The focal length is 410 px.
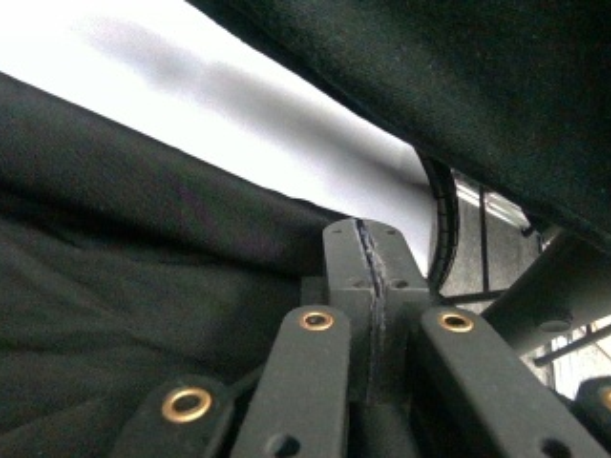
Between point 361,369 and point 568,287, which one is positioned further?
point 568,287

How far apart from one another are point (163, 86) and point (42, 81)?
0.038 m

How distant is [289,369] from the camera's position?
61 mm

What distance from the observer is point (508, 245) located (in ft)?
3.917

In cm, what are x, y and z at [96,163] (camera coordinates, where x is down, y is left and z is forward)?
(-2.0, 6.4, 12.8)

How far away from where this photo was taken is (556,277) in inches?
12.10

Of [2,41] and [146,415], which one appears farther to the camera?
[2,41]

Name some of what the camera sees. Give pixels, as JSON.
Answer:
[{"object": "dark sleeve", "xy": [537, 98]}, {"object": "garment", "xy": [62, 287]}]

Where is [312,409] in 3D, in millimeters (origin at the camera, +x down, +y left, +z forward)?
(24, -1, 54)

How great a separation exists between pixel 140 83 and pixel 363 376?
129 mm

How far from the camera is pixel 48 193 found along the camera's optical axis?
105 mm

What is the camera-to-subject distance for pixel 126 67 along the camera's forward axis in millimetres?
153

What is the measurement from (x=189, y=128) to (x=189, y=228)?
4.6 cm

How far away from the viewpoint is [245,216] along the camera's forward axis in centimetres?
13.3

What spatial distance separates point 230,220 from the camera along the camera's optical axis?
0.131 meters

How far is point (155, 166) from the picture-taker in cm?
12.4

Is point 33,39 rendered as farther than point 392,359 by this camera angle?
Yes

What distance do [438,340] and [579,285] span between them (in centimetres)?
28.9
